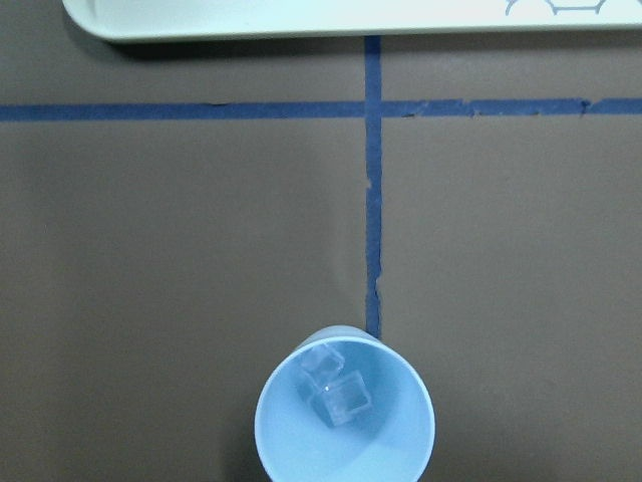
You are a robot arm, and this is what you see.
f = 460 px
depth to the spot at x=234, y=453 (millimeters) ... 280
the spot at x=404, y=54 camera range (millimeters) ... 278
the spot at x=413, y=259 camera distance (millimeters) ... 279
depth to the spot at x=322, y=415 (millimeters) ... 268
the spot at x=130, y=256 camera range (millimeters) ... 280
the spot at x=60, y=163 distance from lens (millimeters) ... 280
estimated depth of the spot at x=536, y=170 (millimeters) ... 277
